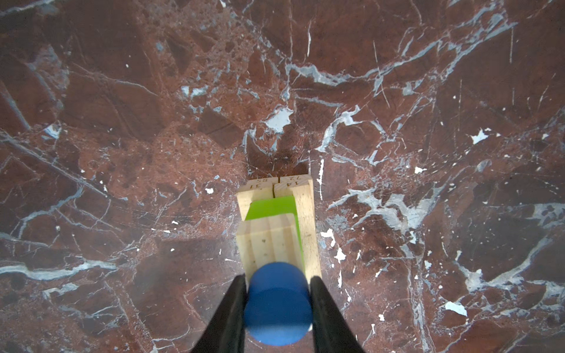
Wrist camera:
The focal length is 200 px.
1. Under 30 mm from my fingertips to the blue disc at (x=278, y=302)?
Yes
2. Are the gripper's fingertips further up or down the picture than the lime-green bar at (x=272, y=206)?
Down
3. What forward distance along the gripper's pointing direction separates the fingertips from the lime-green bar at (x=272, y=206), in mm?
37 mm
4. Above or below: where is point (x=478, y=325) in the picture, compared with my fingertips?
Below
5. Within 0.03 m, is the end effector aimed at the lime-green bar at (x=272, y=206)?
Yes
